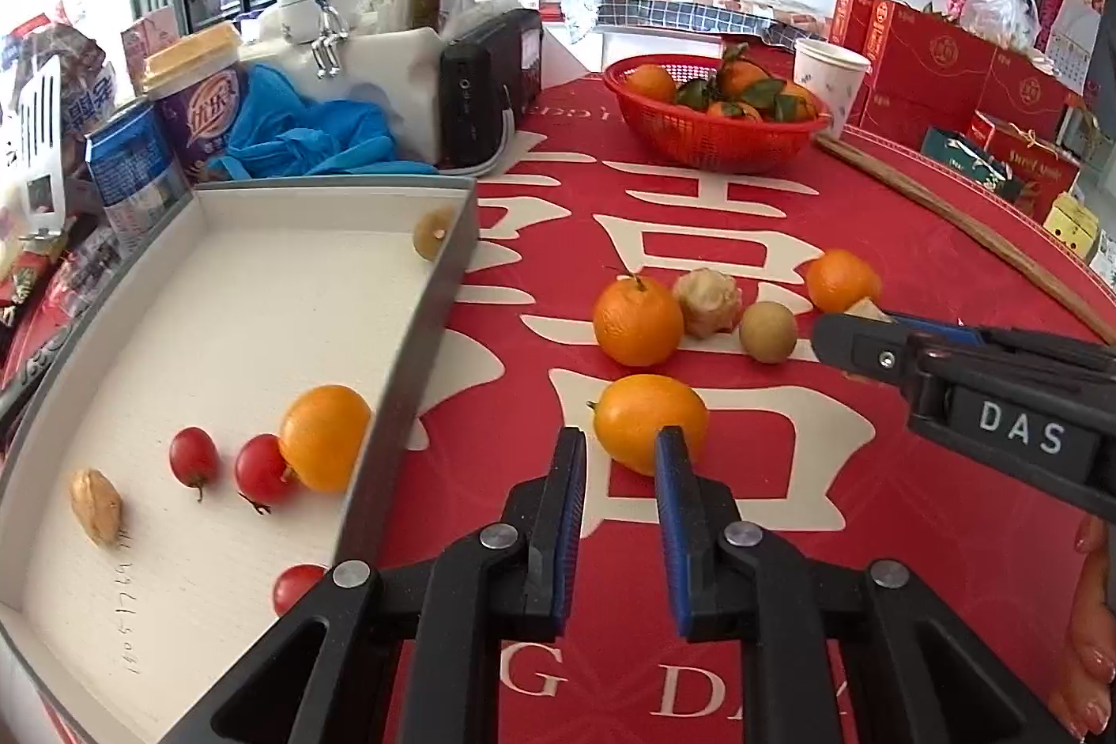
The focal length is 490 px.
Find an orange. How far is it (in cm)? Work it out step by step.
Location: (635, 407)
Opposite edges: (640, 473), (659, 376)
Span in the image = √((659 - 640)² + (473 - 376)²) = 99 px
Physical span ≈ 3.2 cm
Depth = focal length × physical span / span in the image = 490 × 3.2 / 99 = 15.8 cm
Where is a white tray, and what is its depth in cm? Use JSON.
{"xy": [258, 296], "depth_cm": 20.2}
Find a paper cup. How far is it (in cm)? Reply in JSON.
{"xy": [828, 71], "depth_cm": 34.6}
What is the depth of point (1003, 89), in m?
1.042
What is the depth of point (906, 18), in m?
0.984
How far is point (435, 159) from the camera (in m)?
0.296
